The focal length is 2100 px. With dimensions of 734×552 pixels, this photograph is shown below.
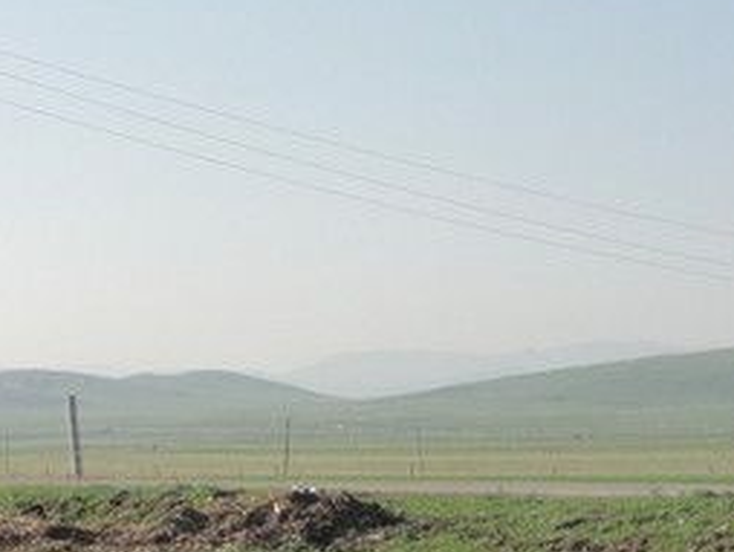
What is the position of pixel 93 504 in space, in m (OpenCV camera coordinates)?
(-4.39, 3.67, 33.52)

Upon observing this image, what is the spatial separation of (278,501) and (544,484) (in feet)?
34.5

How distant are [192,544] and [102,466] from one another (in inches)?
1294

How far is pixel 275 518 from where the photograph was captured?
96.5 feet

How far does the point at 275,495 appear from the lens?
31235 millimetres

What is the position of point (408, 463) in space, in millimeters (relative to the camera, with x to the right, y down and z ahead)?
(1308, 5863, 65352)

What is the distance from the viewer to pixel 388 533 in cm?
2895

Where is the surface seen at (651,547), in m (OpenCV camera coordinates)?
(3.66, 3.50, 26.98)

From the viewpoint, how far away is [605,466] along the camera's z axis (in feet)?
198

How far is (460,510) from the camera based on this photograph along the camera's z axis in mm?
30590

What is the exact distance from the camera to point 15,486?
3665 cm

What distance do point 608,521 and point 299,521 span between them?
4277mm

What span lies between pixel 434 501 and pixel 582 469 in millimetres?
28041

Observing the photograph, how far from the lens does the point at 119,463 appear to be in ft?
218

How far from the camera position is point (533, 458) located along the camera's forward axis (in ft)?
231

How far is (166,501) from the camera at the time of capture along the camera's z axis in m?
32.7
